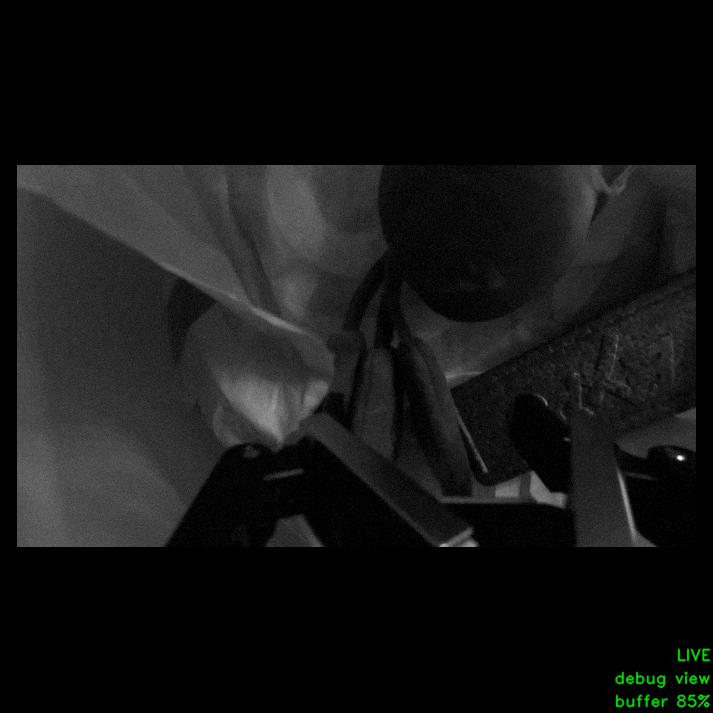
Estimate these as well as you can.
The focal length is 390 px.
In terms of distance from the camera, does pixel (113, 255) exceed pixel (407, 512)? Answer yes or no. Yes.
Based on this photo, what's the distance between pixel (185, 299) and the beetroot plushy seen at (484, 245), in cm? 12.8 centimetres.
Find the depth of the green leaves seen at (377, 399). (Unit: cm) 16.4 centimetres.
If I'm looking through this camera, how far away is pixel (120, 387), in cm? 25.1 centimetres.
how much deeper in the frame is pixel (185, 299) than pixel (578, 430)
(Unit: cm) 4.4 centimetres.
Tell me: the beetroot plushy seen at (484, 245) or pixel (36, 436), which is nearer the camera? The beetroot plushy seen at (484, 245).
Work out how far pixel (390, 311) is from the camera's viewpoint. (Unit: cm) 17.1 centimetres.
